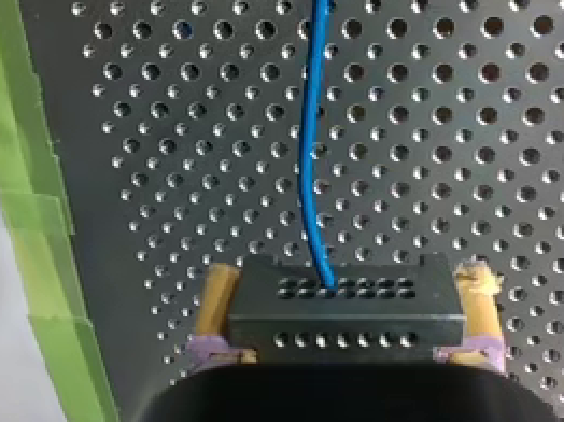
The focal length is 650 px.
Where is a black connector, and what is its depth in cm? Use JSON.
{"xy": [345, 300], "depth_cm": 11.7}
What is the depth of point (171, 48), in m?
0.31
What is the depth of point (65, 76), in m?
0.32
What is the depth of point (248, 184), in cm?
33.9
